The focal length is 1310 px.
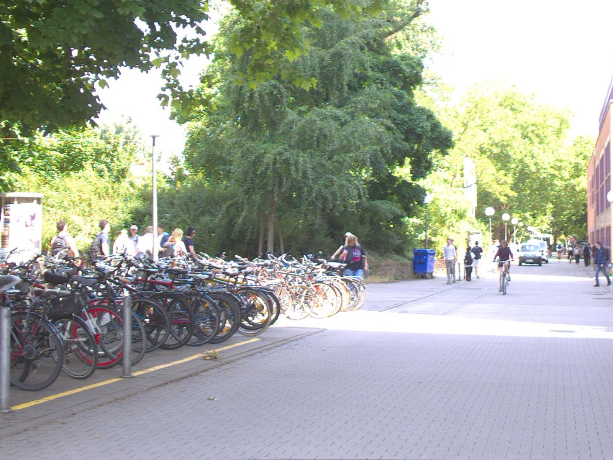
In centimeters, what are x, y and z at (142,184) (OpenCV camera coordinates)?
(-583, -162, 4675)

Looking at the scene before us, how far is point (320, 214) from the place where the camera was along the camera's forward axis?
43248 mm

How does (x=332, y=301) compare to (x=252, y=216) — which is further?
(x=252, y=216)

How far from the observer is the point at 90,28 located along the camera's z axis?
9.84 metres

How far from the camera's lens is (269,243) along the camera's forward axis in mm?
45363

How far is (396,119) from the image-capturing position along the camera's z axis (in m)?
46.2

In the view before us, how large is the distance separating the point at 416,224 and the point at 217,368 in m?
45.6

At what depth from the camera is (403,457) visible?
897cm

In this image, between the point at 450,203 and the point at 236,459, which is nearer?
the point at 236,459

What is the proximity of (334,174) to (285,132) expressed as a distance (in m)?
2.14

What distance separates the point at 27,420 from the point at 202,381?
134 inches

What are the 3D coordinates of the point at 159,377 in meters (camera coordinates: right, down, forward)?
(-1.52, 1.51, 13.58)

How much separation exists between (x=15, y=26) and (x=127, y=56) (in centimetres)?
161

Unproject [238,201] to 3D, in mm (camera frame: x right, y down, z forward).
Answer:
(-2347, -953, 45049)

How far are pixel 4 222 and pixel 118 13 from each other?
31069 millimetres

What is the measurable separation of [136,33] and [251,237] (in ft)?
116

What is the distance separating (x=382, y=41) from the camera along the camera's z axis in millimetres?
52532

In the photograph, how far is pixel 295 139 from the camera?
4242 cm

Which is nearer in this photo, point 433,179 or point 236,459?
point 236,459

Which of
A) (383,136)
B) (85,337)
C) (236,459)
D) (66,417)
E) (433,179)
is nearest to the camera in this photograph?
(236,459)

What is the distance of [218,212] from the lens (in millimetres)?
45873

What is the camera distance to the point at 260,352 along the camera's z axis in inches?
653

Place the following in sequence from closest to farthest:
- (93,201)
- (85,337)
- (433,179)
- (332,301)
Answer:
(85,337) → (332,301) → (93,201) → (433,179)
